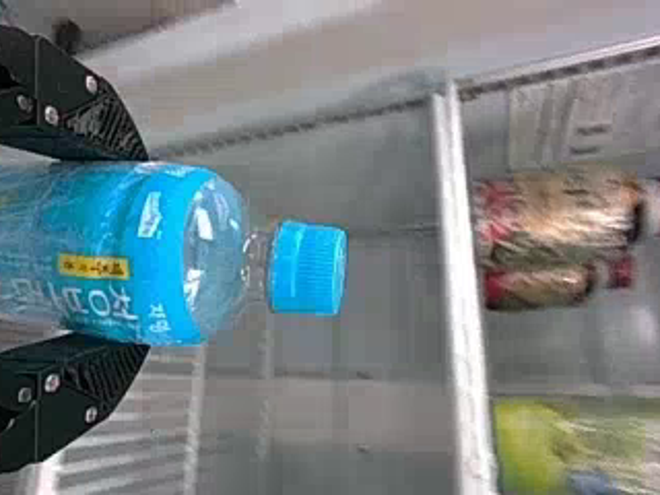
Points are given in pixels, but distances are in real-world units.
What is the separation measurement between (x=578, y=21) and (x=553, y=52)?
0.96 inches

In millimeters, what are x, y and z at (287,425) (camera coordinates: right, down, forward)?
(-58, 240, 600)

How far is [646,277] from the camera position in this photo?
52.4cm

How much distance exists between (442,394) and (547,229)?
1.049 ft

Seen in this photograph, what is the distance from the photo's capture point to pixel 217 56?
287 mm

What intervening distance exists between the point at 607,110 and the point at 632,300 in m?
0.28

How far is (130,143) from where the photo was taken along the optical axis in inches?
6.50

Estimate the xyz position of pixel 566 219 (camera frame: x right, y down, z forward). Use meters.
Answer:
(0.143, -0.017, 0.282)

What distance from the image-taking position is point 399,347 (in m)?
0.59

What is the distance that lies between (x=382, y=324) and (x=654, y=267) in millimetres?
314

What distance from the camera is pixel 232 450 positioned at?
576mm

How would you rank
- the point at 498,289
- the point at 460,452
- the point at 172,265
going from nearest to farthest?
1. the point at 172,265
2. the point at 460,452
3. the point at 498,289

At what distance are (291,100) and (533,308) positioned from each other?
0.29 meters

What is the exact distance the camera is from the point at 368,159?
41.7 cm

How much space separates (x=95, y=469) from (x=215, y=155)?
281mm

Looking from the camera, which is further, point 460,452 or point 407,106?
point 407,106

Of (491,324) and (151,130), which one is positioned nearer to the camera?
(151,130)

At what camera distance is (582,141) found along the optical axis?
0.38 meters

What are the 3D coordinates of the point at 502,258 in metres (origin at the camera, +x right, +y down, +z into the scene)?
(0.113, 0.007, 0.305)

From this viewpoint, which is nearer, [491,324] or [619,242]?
[619,242]

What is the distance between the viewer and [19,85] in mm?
110

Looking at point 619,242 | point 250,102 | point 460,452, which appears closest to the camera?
point 460,452

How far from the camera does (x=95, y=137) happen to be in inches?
5.70
